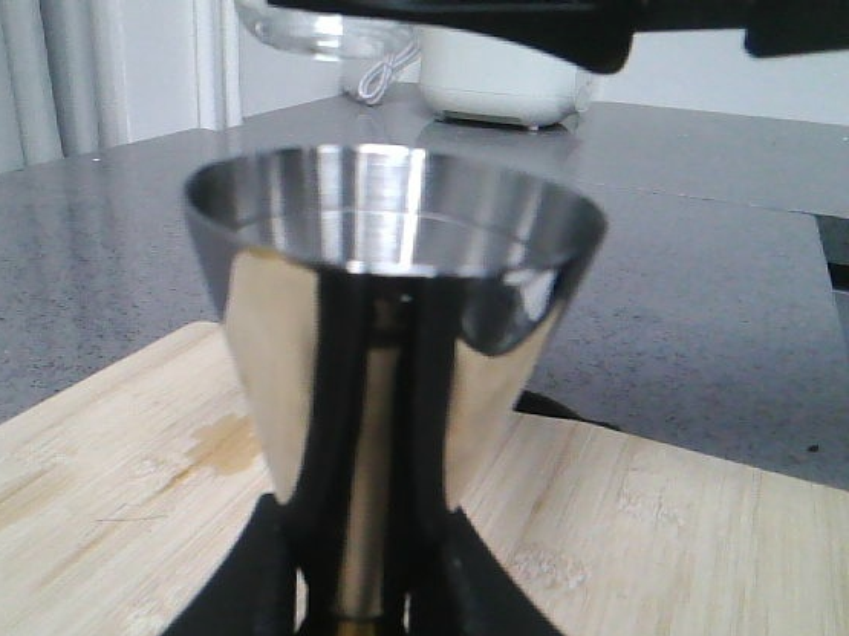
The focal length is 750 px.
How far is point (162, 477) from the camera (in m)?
0.240
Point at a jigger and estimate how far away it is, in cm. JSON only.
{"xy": [392, 283], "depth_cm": 6.4}
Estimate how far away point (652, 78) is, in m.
1.119
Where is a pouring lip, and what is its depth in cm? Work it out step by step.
Position in the image: (585, 236)
Edge pixels: (183, 200), (607, 219)
Size in pixels = sqrt((607 - 183)^2 + (219 - 200)^2) = 424 px
True size ≈ 5.4 cm
Depth = focal length * true size / size in pixels = 750 * 5.4 / 424 = 9.6 cm
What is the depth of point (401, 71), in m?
1.051
